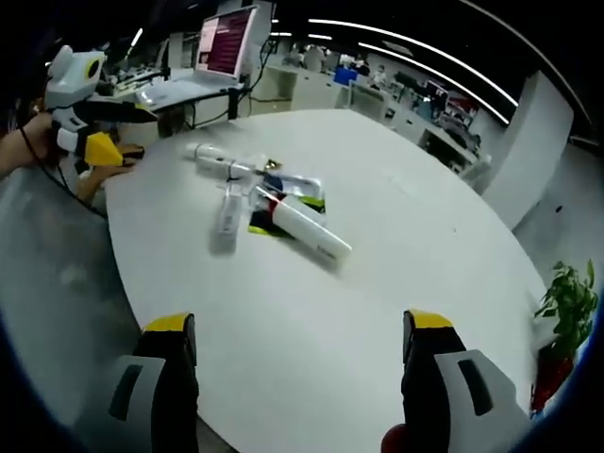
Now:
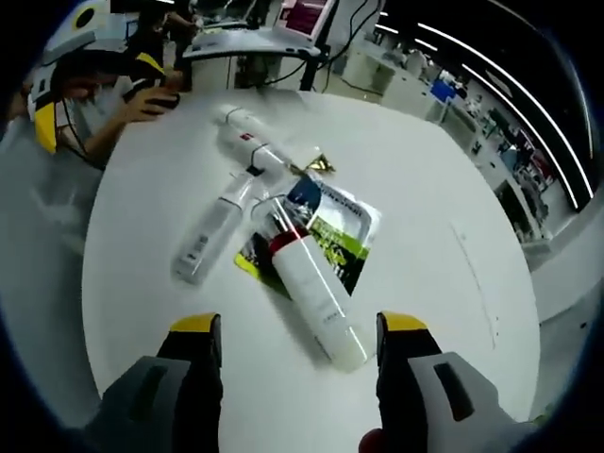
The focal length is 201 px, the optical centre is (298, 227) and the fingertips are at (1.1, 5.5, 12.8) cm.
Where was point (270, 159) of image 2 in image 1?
[240, 169]
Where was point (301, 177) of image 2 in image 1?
[264, 176]
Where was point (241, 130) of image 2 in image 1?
[211, 158]
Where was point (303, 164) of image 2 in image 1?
[261, 167]
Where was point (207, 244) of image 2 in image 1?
[233, 220]
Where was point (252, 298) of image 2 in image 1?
[269, 245]
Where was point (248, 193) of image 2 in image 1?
[239, 192]
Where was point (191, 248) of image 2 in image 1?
[223, 225]
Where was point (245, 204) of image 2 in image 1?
[241, 196]
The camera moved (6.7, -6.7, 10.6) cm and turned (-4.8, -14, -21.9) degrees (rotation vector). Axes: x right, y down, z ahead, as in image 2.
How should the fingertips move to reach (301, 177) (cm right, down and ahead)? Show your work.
Match in image 1: (264, 176)
Lens distortion: small
With the camera's turn undone = (264, 176) rotated by (4.8, 14, 21.9) degrees = (337, 158)
Disparity in x = 337 - 301 = 36 px
Pixels from centre = 337 - 298 = 39 px
Depth = (focal length * move right - pixels from centre * move ahead) / disparity = (201 * 6.7 - 39 * 10.6) / 36 = (1346.7 - 413.4) / 36 = 933.3 / 36 = 25.9 cm
Right of the camera = (x - centre x) * depth / focal length = (301 - 298) * 25.9 / 201 = 0.4 cm
Down from the camera = (y - centre y) * depth / focal length = (177 - 227) * 25.9 / 201 = -6.4 cm
Offset = (right, down, depth) - fingertips = (0.4, -6.4, 25.9) - (1.1, 5.5, 12.8) = (-0.7, -11.9, 13.1) cm
Between the fingers? no
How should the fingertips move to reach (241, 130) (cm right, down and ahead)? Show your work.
Match in image 1: (211, 158)
Lens distortion: large, but it has little effect on this depth
With the camera's turn undone = (211, 158) rotated by (4.8, 14, 21.9) degrees = (295, 125)
Disparity in x = 295 - 241 = 54 px
Pixels from centre = 295 - 298 = -3 px
Depth = (focal length * move right - pixels from centre * move ahead) / disparity = (201 * 6.7 - (-3) * 10.6) / 54 = (1346.7 - (-31.8)) / 54 = 1378.5 / 54 = 25.5 cm
Right of the camera: about -8.2 cm
Down from the camera: about -13.9 cm
Offset = (right, down, depth) - fingertips = (-8.2, -13.9, 25.5) - (1.1, 5.5, 12.8) = (-9.3, -19.4, 12.7) cm
Between the fingers? no
